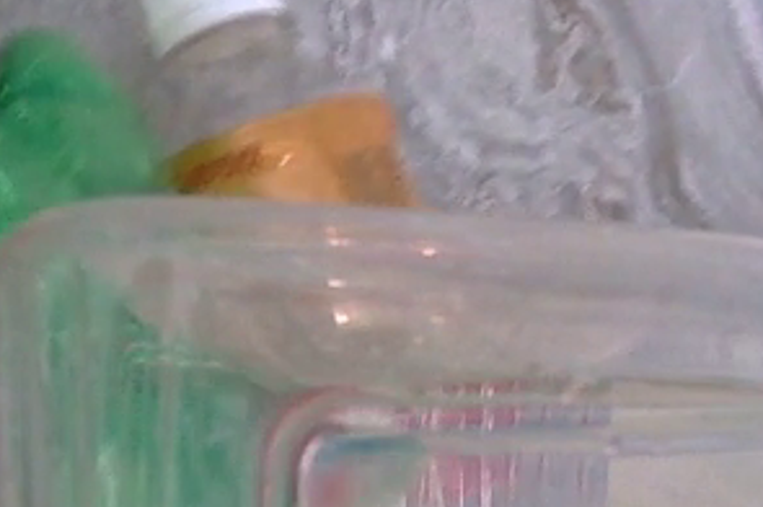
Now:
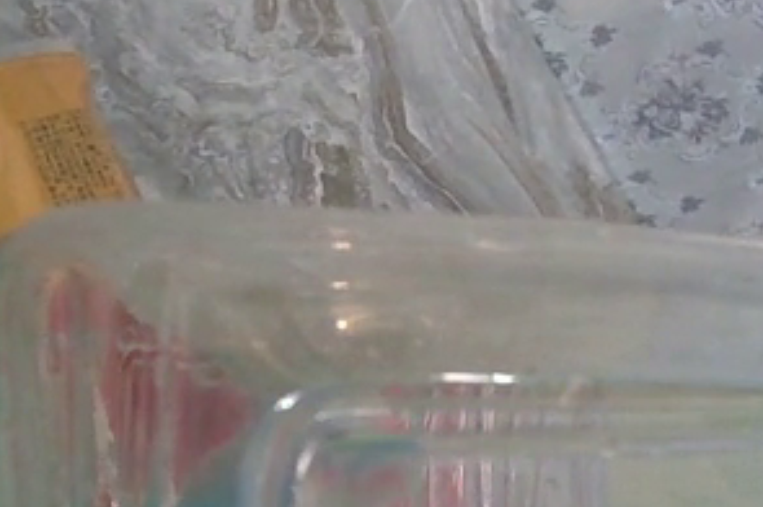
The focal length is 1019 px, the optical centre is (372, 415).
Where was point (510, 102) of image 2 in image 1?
out of view
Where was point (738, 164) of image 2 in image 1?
out of view
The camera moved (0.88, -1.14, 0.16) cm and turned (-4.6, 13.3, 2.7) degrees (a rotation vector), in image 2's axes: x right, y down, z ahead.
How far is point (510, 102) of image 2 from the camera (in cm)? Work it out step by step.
In image 1: out of view, so can't triangulate
Depth by eye ≈ 46.0 cm
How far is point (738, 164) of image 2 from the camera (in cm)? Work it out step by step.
In image 1: out of view, so can't triangulate
Depth by eye ≈ 54.8 cm
